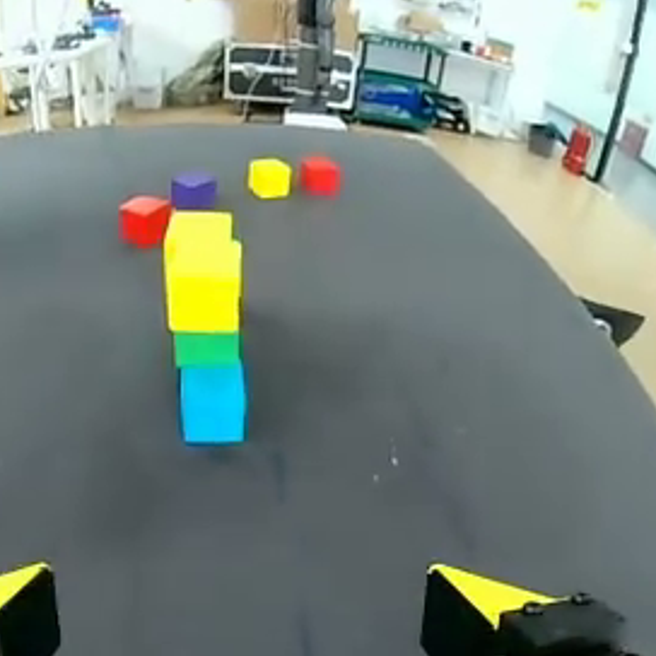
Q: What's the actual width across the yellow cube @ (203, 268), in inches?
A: Approximately 1.2 in
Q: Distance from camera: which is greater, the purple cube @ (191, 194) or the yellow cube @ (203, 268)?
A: The purple cube
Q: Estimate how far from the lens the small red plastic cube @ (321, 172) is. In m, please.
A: Approximately 0.477 m
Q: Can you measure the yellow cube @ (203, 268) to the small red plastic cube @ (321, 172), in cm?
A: Approximately 33.4 cm
